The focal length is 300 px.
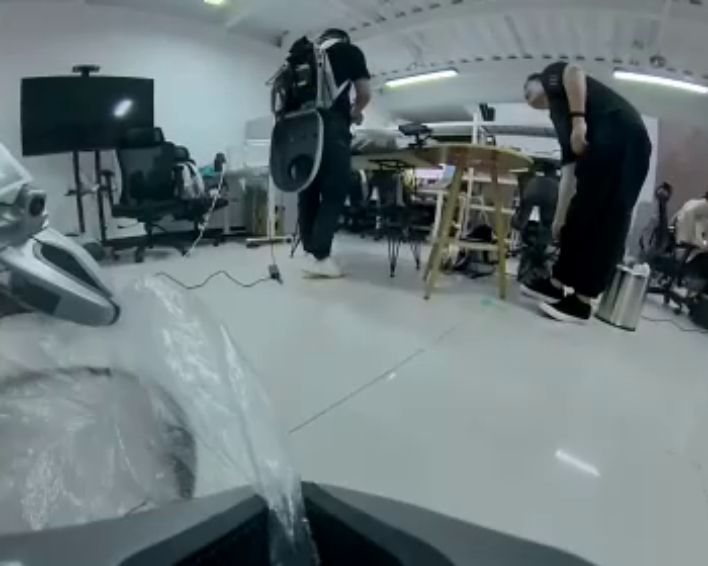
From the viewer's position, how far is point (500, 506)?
37.0cm

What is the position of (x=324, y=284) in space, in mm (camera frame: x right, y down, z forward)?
(-152, 3, 1604)

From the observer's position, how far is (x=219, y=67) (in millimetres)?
3108

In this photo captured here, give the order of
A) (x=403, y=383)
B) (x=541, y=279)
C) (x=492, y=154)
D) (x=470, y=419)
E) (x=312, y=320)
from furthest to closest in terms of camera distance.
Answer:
(x=541, y=279), (x=492, y=154), (x=312, y=320), (x=403, y=383), (x=470, y=419)

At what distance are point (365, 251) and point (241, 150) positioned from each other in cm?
156.4

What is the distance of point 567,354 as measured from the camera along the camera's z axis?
96.4 cm

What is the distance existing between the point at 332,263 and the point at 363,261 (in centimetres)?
67.2

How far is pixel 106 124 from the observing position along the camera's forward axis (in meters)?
2.109

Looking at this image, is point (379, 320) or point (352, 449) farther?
point (379, 320)

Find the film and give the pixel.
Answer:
(203,364)

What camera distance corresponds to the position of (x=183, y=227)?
311.5 cm

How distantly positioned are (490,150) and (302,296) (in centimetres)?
102.5

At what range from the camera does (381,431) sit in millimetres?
526

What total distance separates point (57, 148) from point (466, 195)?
4908 mm

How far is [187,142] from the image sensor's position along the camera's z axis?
9.894 ft

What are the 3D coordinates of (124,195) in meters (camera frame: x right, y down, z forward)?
(-1.872, -0.822, 2.128)

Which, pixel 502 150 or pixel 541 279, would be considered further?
pixel 541 279

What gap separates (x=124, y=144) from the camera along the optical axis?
215.6 cm
